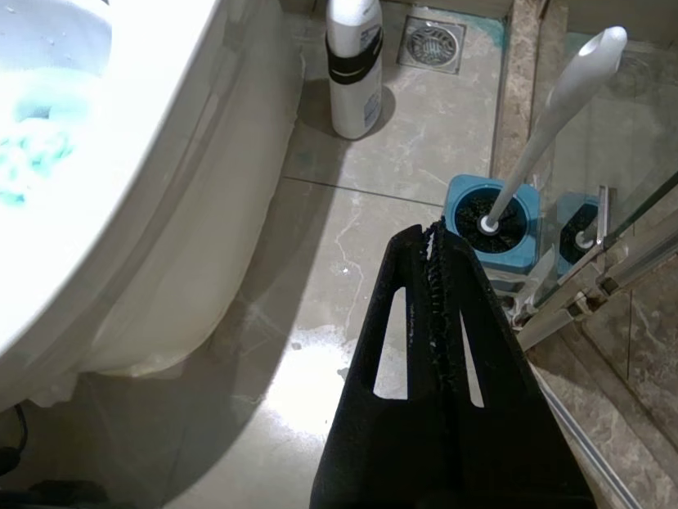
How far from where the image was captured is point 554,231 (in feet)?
1.55

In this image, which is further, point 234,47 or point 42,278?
point 234,47

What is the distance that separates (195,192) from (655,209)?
40.2cm

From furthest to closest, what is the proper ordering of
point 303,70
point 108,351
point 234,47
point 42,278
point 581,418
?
point 303,70
point 581,418
point 108,351
point 234,47
point 42,278

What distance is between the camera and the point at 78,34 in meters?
0.51

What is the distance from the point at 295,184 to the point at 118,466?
0.40 meters

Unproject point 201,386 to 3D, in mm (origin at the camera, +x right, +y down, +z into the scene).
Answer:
(-160, 155, 636)

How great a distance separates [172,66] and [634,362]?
56.7cm

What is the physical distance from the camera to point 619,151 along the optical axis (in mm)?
356

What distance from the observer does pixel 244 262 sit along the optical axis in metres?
0.67

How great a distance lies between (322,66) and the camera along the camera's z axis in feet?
2.60

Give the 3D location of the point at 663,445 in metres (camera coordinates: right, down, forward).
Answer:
(0.364, 0.214, 0.565)

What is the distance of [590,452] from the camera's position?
0.55m

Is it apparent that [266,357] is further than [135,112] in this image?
Yes

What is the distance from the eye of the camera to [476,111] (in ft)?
2.56

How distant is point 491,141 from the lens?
0.76 metres

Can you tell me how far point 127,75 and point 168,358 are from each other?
35.3 cm

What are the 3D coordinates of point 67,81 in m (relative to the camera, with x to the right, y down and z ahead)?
(-0.259, -0.166, 0.534)

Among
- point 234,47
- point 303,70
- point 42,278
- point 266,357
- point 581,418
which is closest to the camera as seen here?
point 42,278

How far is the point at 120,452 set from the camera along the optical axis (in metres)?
0.61

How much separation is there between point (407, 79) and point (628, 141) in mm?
492

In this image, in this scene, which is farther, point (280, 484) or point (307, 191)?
point (307, 191)

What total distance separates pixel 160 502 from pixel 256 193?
1.221 feet
